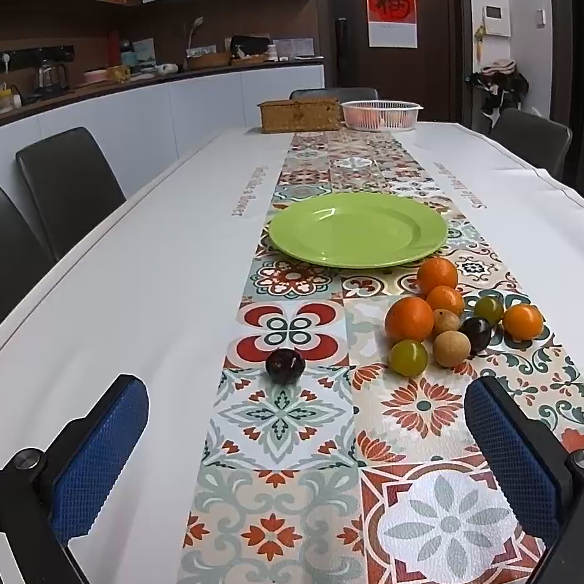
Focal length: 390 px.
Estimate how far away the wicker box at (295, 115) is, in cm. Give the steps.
Real size ≈ 25.2 cm
Opposite edges: (261, 117), (340, 113)
Size in pixels = sqrt((340 - 261)^2 + (117 - 113)^2) = 79 px
Depth = focal length * real size / size in pixels = 390 * 25.2 / 79 = 124.4 cm
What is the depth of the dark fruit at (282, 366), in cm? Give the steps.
Real size ≈ 2.8 cm
Opposite edges: (265, 366), (304, 366)
Size in pixels = 304 - 265 = 39 px
Depth = focal length * real size / size in pixels = 390 * 2.8 / 39 = 28.0 cm
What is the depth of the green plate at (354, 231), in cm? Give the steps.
Real size ≈ 21.7 cm
Opposite edges: (269, 230), (447, 230)
Size in pixels = 447 - 269 = 178 px
Depth = focal length * real size / size in pixels = 390 * 21.7 / 178 = 47.5 cm
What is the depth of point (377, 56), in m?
2.28
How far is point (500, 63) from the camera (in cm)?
196.6
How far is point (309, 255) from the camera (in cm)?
41.6
